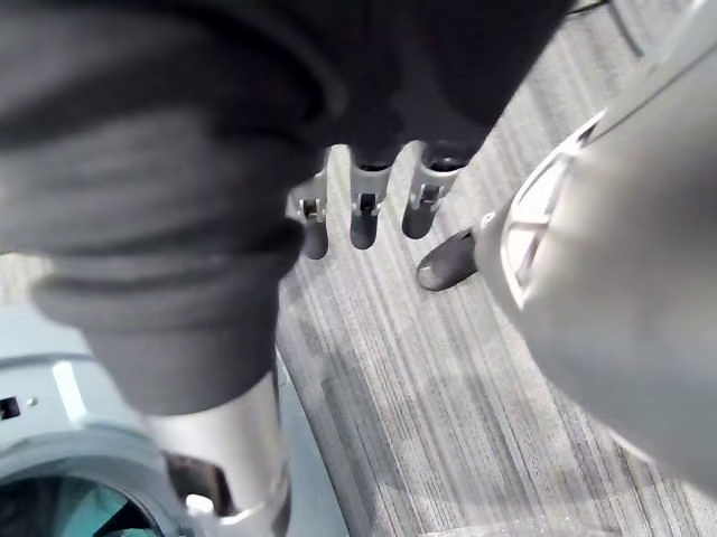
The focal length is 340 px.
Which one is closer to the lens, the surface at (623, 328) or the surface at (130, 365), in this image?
surface at (130, 365)

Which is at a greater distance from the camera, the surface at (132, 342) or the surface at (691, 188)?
surface at (691, 188)

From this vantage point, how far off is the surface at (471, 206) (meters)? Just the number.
0.546

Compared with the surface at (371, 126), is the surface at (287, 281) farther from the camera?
yes

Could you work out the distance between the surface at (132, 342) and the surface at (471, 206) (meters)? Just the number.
0.563

